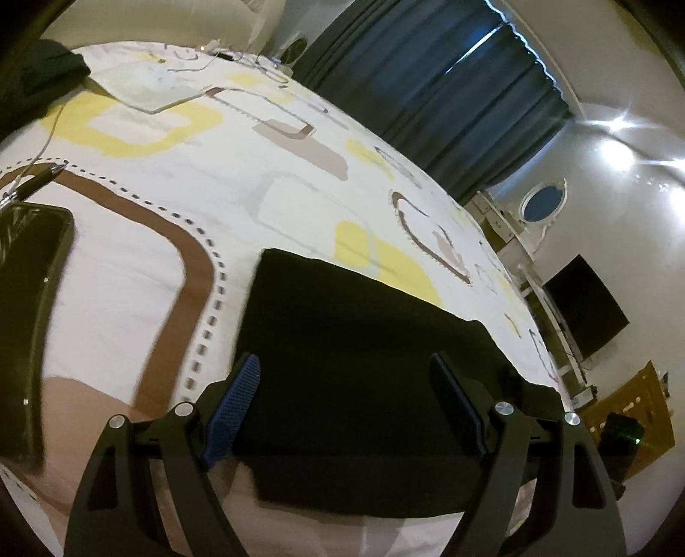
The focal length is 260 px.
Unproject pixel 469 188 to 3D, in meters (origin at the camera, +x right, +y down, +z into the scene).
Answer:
(1.658, -1.291, 3.056)

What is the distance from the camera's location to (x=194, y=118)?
0.269m

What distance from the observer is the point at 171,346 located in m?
0.112

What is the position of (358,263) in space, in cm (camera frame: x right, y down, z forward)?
(1.5, -2.4, 28.9)

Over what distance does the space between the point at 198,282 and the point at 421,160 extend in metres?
3.278

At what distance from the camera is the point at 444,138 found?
263.4cm

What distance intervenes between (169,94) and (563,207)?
340.9 cm

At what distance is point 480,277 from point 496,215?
237.3 centimetres

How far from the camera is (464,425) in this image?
0.232 feet

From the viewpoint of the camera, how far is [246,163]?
0.277 m

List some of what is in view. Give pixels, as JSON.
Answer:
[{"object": "dark phone", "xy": [30, 309]}, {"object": "black screen", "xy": [587, 317]}, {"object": "pen", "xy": [38, 180]}, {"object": "pants", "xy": [364, 368]}]

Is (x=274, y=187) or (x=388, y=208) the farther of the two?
(x=388, y=208)

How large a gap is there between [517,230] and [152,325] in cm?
321.0

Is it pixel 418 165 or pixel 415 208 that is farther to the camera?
pixel 418 165

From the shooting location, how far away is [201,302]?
141 millimetres

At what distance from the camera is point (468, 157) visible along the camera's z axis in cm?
277.2

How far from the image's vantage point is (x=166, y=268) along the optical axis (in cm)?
13.6

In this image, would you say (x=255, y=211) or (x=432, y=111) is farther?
(x=432, y=111)
